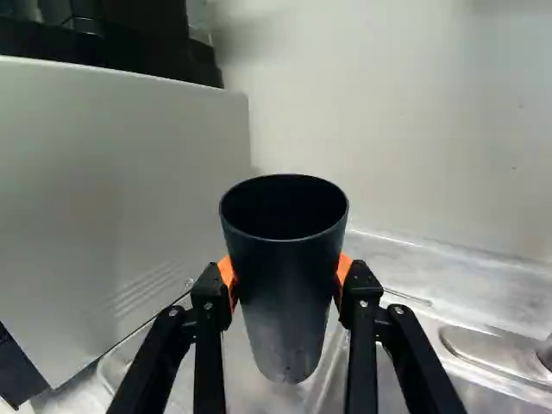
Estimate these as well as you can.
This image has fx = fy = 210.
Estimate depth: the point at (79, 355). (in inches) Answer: Approx. 8.3 in
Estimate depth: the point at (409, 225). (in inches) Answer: Approx. 13.8 in
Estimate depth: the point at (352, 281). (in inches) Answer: Approx. 4.6 in
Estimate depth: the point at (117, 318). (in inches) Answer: Approx. 9.5 in
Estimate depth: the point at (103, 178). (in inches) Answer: Approx. 8.0 in
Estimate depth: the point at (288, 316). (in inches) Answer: Approx. 4.3 in
